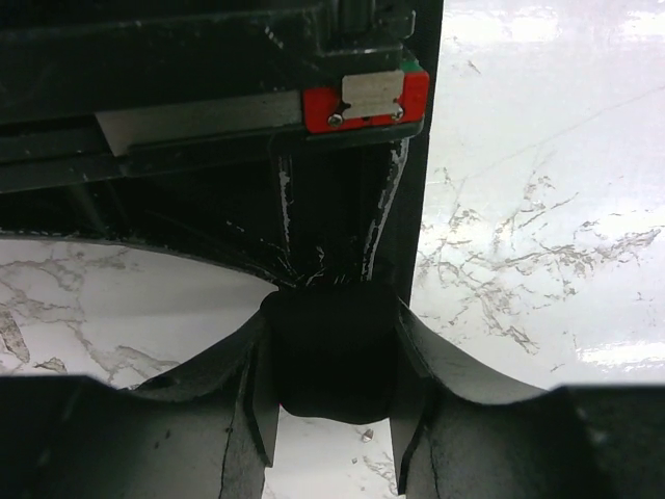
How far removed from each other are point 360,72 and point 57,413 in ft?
0.179

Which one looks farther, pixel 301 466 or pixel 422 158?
pixel 301 466

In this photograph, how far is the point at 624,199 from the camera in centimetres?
15.8

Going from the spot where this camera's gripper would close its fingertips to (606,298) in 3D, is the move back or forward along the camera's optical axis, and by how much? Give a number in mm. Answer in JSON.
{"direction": "forward", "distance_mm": 21}

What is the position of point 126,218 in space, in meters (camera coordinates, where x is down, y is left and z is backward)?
(-0.007, 0.047, -0.089)

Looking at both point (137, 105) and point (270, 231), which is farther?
point (270, 231)

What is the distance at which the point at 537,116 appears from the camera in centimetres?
14.7

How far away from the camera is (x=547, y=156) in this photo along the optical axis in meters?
0.151

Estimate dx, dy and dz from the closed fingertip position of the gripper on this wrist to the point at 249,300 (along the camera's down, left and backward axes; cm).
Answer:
(0.0, 3.2, -0.7)

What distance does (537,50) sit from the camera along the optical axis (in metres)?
0.140

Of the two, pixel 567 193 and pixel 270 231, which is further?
pixel 567 193

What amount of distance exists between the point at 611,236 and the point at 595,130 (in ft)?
0.142

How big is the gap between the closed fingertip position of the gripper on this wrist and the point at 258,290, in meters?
0.030

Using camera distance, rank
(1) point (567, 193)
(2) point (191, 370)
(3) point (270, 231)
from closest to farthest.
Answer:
1. (2) point (191, 370)
2. (3) point (270, 231)
3. (1) point (567, 193)

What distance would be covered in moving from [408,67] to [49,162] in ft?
0.197

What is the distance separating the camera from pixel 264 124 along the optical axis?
6.5 cm

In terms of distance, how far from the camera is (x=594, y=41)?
0.141 meters

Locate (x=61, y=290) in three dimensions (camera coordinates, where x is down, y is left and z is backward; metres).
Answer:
(0.014, 0.102, -0.148)

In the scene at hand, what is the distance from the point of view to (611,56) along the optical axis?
143 mm

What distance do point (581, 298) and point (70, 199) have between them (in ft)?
0.593

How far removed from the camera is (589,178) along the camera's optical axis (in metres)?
0.155

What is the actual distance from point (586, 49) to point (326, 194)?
0.371ft

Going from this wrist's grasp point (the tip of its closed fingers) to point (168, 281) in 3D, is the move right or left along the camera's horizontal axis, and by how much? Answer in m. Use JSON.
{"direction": "left", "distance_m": 0.061}

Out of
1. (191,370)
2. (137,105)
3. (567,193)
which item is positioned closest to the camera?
(137,105)

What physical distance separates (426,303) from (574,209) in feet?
0.223

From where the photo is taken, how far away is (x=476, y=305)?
165mm

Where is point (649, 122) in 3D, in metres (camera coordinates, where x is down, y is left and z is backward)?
(-0.048, -0.116, -0.151)
